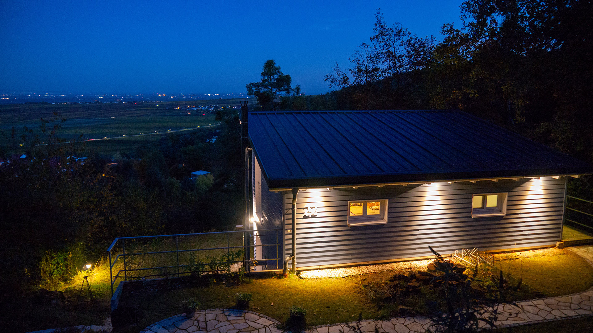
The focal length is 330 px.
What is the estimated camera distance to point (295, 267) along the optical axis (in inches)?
277

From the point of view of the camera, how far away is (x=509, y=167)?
7.51m

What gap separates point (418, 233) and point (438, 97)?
1179 cm

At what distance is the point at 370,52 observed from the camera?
21344mm

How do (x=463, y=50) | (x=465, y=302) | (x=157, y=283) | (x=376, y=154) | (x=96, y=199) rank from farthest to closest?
(x=463, y=50) > (x=96, y=199) > (x=376, y=154) > (x=157, y=283) > (x=465, y=302)

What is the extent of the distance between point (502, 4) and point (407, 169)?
11.9m

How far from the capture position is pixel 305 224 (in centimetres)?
699

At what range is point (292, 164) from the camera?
6980 millimetres

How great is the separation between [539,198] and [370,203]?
4.15 meters

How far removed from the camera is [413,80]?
824 inches

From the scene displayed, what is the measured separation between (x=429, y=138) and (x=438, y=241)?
2.93m

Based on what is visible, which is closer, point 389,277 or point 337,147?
point 389,277

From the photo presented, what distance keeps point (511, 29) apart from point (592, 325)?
1285cm

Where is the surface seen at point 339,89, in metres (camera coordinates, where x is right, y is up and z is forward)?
(2.98, 5.36, 23.03)

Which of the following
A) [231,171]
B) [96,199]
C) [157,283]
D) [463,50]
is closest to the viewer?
[157,283]

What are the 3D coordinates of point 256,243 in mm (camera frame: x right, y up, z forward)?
(-1439, -2772, 11914)

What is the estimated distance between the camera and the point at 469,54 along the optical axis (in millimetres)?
16344

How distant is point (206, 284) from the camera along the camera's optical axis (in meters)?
6.57

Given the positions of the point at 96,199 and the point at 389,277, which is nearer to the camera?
the point at 389,277

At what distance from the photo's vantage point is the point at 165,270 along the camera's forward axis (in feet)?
24.2

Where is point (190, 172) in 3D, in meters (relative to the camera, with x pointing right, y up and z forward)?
(-12.53, -0.68, 39.12)

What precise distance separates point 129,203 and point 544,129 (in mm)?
17987

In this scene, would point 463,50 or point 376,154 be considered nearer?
point 376,154
